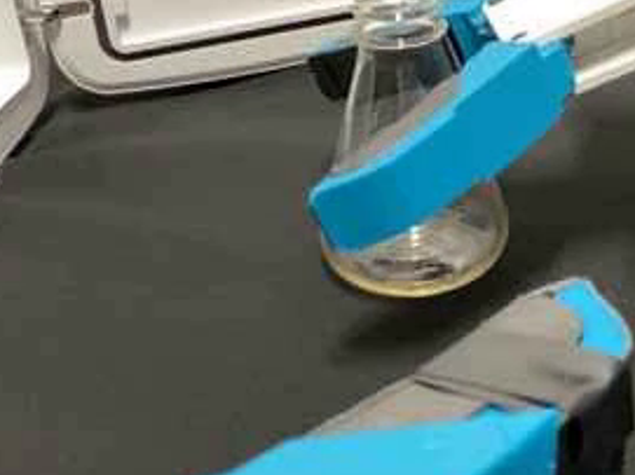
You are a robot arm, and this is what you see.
Operator: Please report the distance between the lens and pixel (176, 431).
Robot: 371 mm
Operator: quick q: pixel (24, 244) under 860 mm from the cam? Return a boolean.
Robot: true
Operator: For pixel (216, 207) and pixel (141, 5), whose distance to the camera is larger?
Robot: pixel (141, 5)
Operator: Report the depth value at pixel (19, 370).
Robot: 415 mm
Operator: Tell me the distance from the viewpoint to pixel (205, 363).
Robot: 403 mm
Operator: From where this photo was taken, how far away is pixel (202, 277)?
Robot: 461 mm
